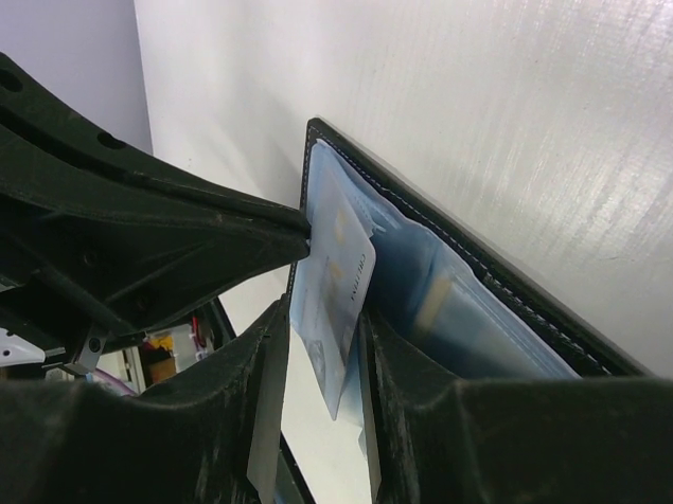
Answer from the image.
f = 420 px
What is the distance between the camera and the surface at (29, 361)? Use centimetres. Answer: 40 centimetres.
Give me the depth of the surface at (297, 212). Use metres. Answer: The camera is 0.17 metres from the surface at (297, 212).
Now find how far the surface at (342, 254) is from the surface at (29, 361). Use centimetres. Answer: Roughly 41 centimetres in a straight line.
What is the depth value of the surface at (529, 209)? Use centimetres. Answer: About 9 centimetres from the camera.
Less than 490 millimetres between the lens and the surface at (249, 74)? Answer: yep
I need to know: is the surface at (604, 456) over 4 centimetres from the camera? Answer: nope
